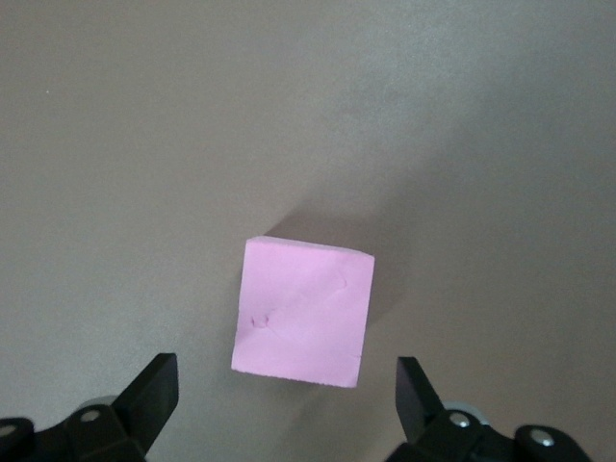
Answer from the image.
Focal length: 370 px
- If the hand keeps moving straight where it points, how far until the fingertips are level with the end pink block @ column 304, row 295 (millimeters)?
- Only counting the approach direction, the end pink block @ column 304, row 295 is forward of the fingertip plane by 10 mm.
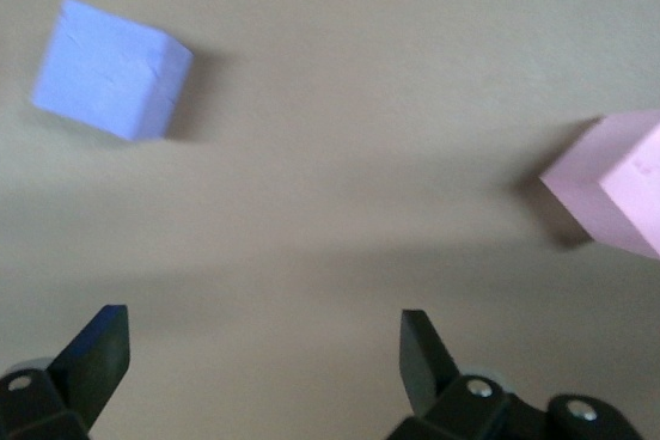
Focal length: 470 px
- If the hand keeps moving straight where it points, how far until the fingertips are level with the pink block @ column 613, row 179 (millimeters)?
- Only counting the approach direction, the pink block @ column 613, row 179 is forward of the fingertip plane by 94 mm.
